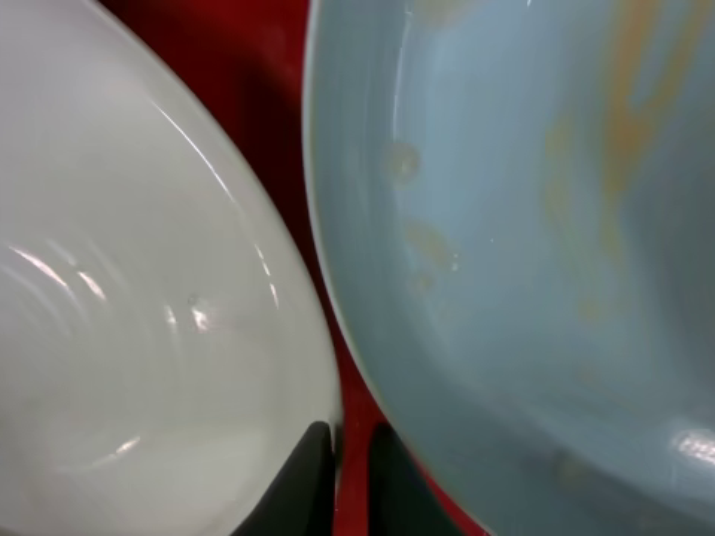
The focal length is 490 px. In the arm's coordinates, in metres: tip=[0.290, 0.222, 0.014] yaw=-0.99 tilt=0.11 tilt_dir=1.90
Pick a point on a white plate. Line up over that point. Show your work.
White plate: pixel (72, 298)
Going straight down, the gripper lands at: (358, 387)
Error right in the picture ≈ -0.071 m
Error up in the picture ≈ 0.016 m
Picture right, in the arm's axes = (cos(yaw), sin(yaw)) = (cos(-0.99), sin(-0.99)) = (0.549, -0.836)
Picture up, in the arm's axes = (-sin(yaw), cos(yaw)) = (0.836, 0.549)
Move = error right × picture right + error up × picture up = -0.071 × (0.549, -0.836) + 0.016 × (0.836, 0.549) = (-0.026, 0.068) m
Target = tip + move = (0.290, 0.222) + (-0.026, 0.068) = (0.264, 0.290) m
Length of the move = √((-0.026)² + 0.068²) = 0.073 m
Already lined up (within 0.02 m)? 0.073 ≥ 0.02, so no
